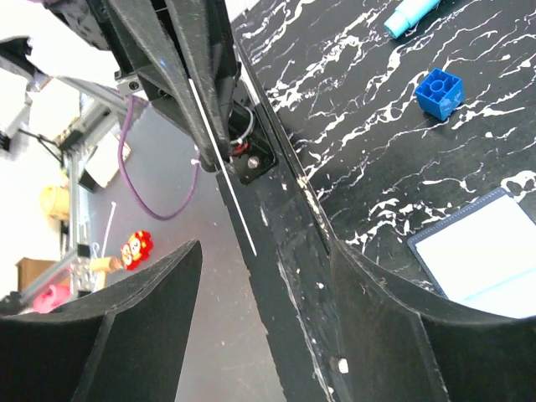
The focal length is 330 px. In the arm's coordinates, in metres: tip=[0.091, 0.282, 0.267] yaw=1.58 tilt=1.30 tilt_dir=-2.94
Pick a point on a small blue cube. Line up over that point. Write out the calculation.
Small blue cube: pixel (440, 94)
Going straight down, the gripper lands at: (402, 297)
Error right in the picture ≈ 0.078 m
Error up in the picture ≈ 0.198 m
Picture right, in the arm's axes = (cos(yaw), sin(yaw)) = (cos(1.58), sin(1.58)) = (-0.009, 1.000)
Picture up, in the arm's axes = (-sin(yaw), cos(yaw)) = (-1.000, -0.009)
Move = error right * picture right + error up * picture up = 0.078 * (-0.009, 1.000) + 0.198 * (-1.000, -0.009) = (-0.199, 0.076) m
New position = tip + move = (0.091, 0.282) + (-0.199, 0.076) = (-0.108, 0.358) m
Length of the move = sqrt((-0.199)^2 + 0.076^2) = 0.213 m
Lined up to begin with (within 0.02 m)? 0.213 >= 0.02, so no
